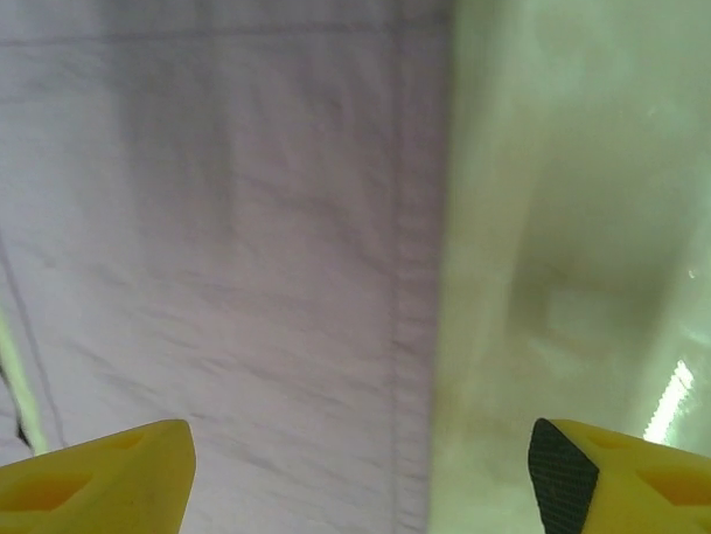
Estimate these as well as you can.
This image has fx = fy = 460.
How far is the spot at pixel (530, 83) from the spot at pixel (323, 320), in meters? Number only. 0.083
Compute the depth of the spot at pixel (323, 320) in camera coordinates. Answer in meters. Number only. 0.138
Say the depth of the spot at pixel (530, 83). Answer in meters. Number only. 0.095
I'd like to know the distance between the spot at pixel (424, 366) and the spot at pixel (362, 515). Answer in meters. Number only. 0.072
